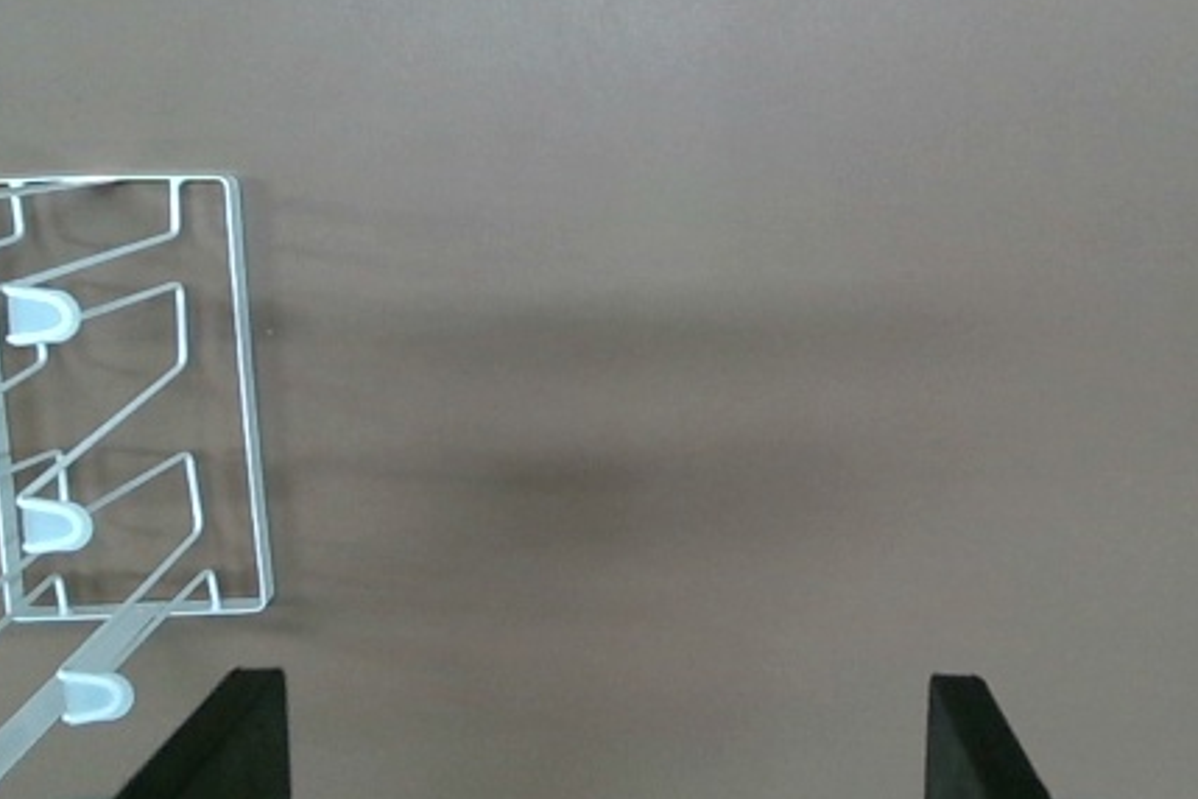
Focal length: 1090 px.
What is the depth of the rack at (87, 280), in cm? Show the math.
True span ≈ 24.9 cm
Edges: (26, 177), (26, 752)
Span in the image = 752 - 177 = 575 px
Depth = focal length × true span / span in the image = 1090 × 24.9 / 575 = 47.2 cm
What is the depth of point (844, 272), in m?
0.519
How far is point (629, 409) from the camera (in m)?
0.528
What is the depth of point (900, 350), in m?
0.528
